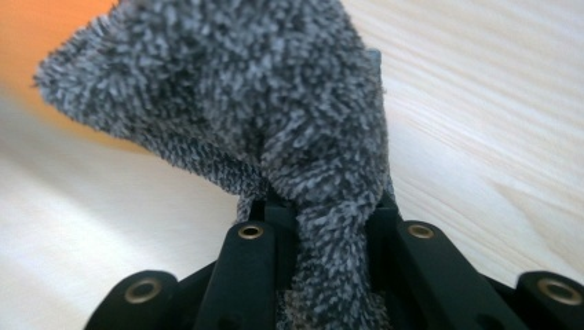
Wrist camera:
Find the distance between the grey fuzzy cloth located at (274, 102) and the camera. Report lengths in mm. 70 millimeters
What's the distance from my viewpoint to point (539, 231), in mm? 141 millimeters
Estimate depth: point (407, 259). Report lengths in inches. 2.5 inches
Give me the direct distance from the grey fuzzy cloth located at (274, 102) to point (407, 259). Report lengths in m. 0.046 meters
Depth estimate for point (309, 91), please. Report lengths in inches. 2.7 inches
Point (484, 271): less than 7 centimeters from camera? No
